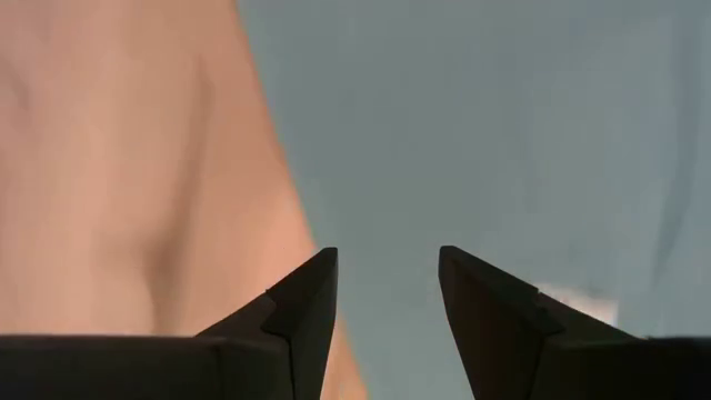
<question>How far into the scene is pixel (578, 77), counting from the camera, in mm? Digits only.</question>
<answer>187</answer>
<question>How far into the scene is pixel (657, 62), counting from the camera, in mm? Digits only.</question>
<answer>189</answer>
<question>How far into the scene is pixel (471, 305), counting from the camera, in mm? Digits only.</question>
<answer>84</answer>
